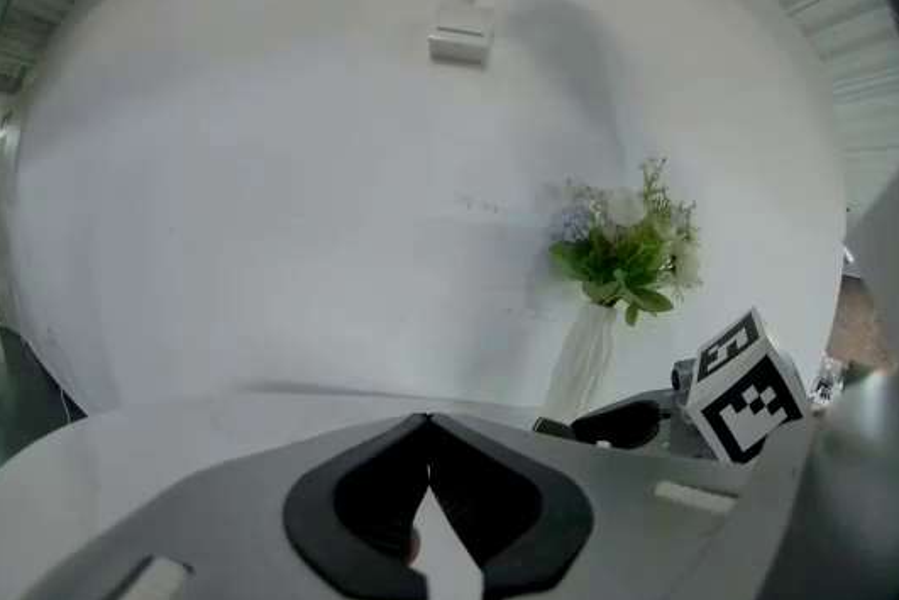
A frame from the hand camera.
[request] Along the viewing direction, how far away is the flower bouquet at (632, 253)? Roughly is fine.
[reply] 24 cm
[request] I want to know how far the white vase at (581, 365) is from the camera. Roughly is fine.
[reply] 28 cm
